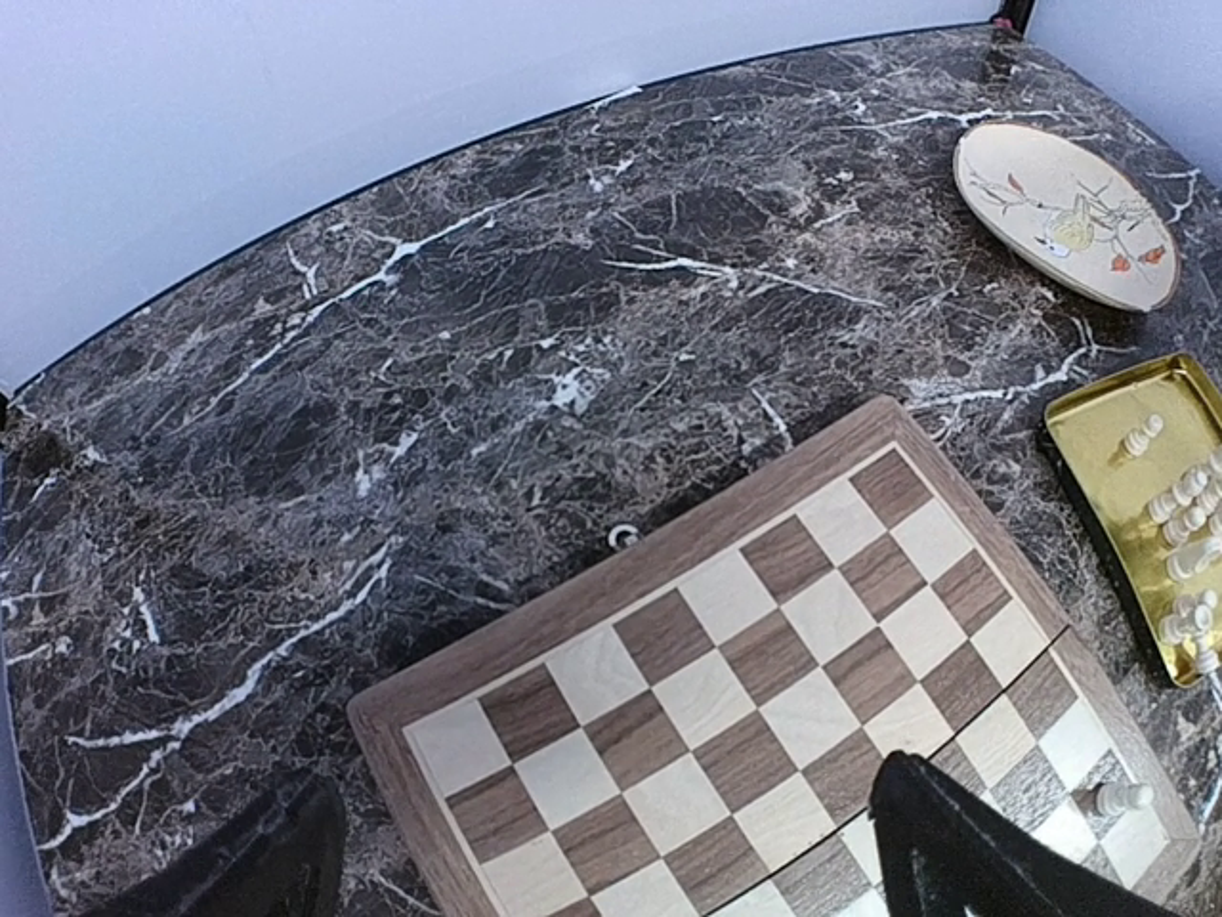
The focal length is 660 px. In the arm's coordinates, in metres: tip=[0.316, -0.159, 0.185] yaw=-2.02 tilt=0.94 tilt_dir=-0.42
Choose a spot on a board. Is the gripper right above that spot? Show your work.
Board: at (745, 669)
Spot straight below the gripper: (626, 805)
Gap right in the image ≈ 0.049 m
Gap up in the image ≈ 0.051 m
Image right, in the arm's axes = (cos(yaw), sin(yaw)) = (cos(-2.02), sin(-2.02)) = (-0.434, -0.901)
Image up, in the arm's axes = (-sin(yaw), cos(yaw)) = (0.901, -0.434)
Move = gap right · image right + gap up · image up = 0.049 · (-0.434, -0.901) + 0.051 · (0.901, -0.434) = (0.025, -0.066) m
Goal = tip + move = (0.316, -0.159) + (0.025, -0.066) = (0.341, -0.225) m
Distance to move = √(0.025² + (-0.066)²) = 0.071 m
Lined up (within 0.02 m)? 0.071 ≥ 0.02, so no
